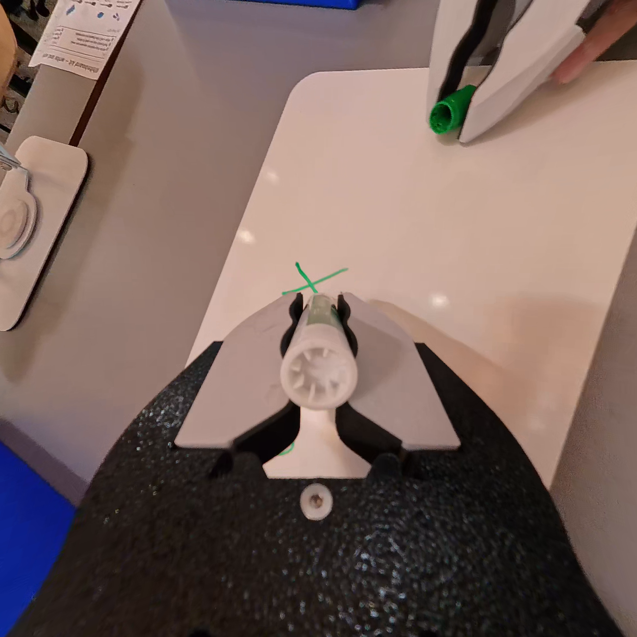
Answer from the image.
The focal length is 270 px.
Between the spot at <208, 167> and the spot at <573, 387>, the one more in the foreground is the spot at <573, 387>.
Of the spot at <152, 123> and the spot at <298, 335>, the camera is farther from the spot at <152, 123>.
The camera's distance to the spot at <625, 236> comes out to 5.2 inches.
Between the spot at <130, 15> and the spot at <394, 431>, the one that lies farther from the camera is the spot at <130, 15>.
